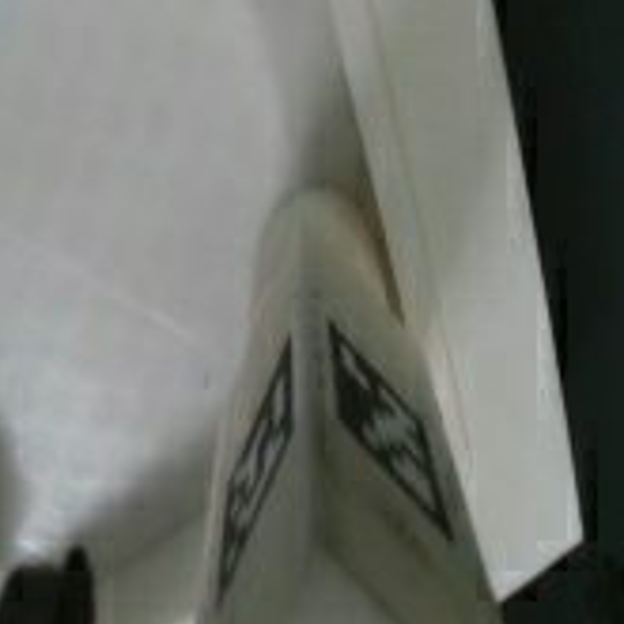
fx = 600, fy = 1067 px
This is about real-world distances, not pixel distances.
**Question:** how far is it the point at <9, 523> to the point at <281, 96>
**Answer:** I get 9.7 cm.

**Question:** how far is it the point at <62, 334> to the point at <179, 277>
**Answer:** I get 3.1 cm.

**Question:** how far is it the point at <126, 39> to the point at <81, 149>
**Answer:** I get 1.9 cm.

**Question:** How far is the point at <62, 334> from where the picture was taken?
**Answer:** I'd say 14.8 cm.

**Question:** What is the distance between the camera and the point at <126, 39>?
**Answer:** The point at <126, 39> sits about 13.4 cm away.

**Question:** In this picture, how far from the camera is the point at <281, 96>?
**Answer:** Its depth is about 13.8 cm.

